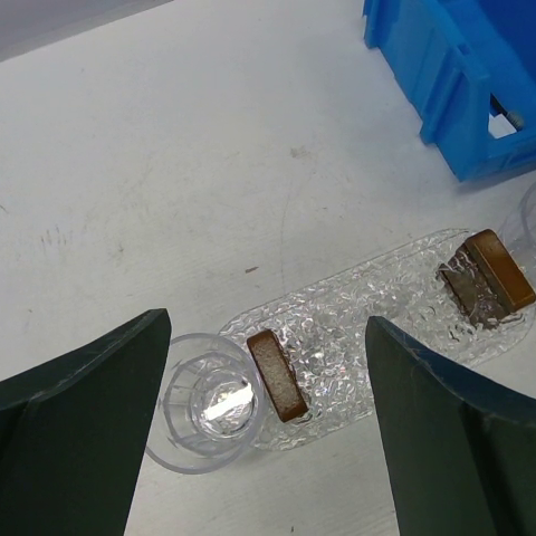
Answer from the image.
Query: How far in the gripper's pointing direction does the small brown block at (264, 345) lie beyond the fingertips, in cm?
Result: 6.4 centimetres.
